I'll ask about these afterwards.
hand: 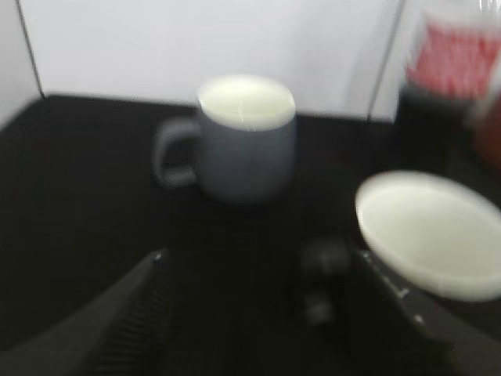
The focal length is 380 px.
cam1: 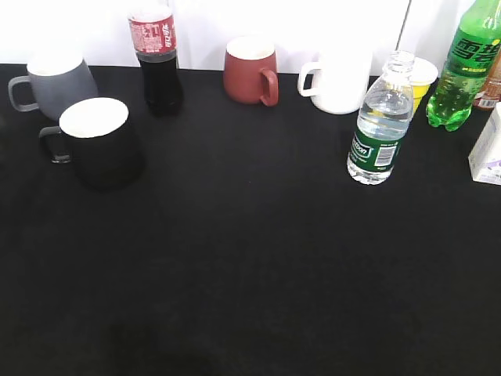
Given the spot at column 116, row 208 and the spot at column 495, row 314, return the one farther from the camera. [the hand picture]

spot at column 116, row 208

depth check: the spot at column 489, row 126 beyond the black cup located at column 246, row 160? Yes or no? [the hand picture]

Yes.

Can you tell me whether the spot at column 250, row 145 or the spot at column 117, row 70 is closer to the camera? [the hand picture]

spot at column 250, row 145

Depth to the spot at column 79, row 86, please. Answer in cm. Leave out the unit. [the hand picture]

45.1

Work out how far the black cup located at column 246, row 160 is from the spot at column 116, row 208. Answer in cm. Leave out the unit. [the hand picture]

10.8

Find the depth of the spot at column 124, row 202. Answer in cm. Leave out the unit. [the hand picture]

30.5

